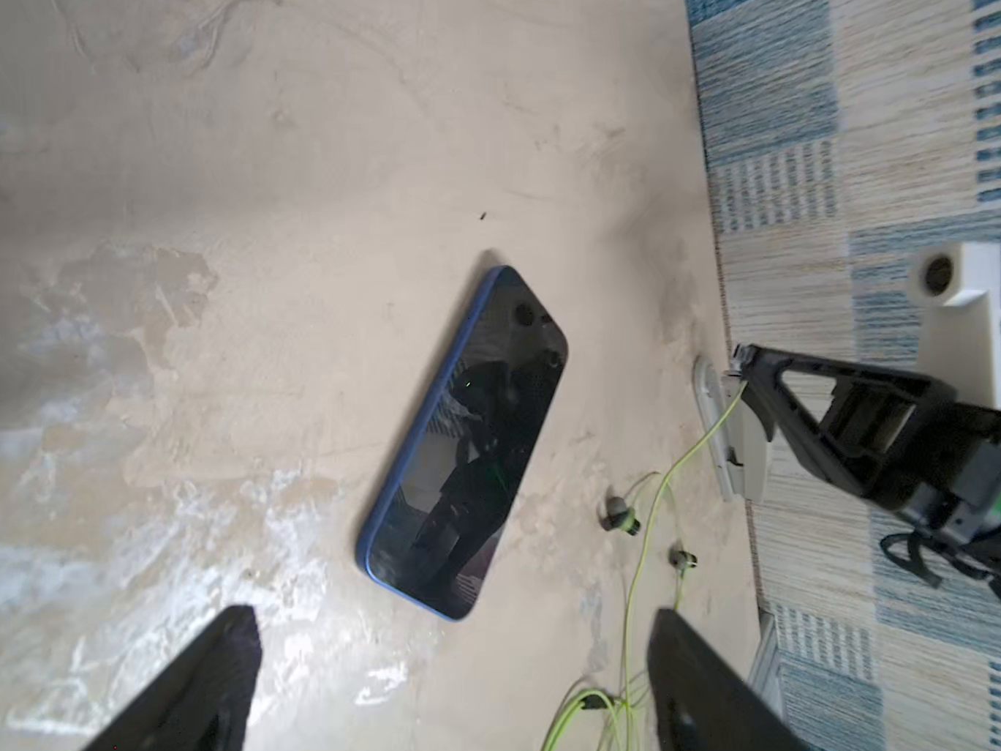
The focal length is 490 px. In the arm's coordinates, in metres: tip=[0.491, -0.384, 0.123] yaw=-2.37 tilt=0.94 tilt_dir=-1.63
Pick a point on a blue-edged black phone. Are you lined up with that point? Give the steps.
Blue-edged black phone: pixel (434, 525)
Where the gripper would land, going straight down: (265, 546)
Error right in the image ~ 0.069 m
Error up in the image ~ -0.003 m
Image right, in the arm's axes = (cos(yaw), sin(yaw)) = (cos(-2.37), sin(-2.37)) = (-0.717, -0.697)
Image up, in the arm's axes = (-sin(yaw), cos(yaw)) = (0.697, -0.717)
Move = error right * image right + error up * image up = 0.069 * (-0.717, -0.697) + (-0.003) * (0.697, -0.717) = (-0.052, -0.046) m
Goal = tip + move = (0.491, -0.384) + (-0.052, -0.046) = (0.439, -0.430) m
Distance to move = sqrt((-0.052)**2 + (-0.046)**2) = 0.069 m
Lined up (within 0.02 m)? 0.069 >= 0.02, so no
